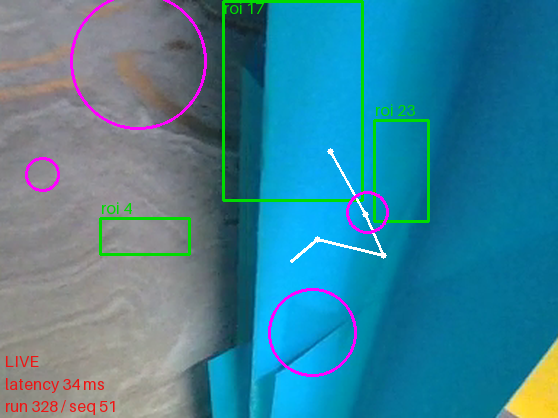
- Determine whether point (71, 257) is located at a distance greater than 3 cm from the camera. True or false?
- true
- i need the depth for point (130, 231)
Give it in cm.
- Depth: 7.8 cm.
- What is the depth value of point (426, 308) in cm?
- The camera is 10.0 cm from point (426, 308).
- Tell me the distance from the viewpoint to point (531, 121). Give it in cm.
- About 9.1 cm from the camera.
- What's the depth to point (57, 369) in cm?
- Depth: 7.2 cm.
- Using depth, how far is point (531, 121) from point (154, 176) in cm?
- That's roughly 5.8 cm.
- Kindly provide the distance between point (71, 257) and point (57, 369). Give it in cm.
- About 1.5 cm apart.
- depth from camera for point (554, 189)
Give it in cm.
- The camera is 8.9 cm from point (554, 189).
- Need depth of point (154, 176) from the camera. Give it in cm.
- 7.9 cm from the camera.
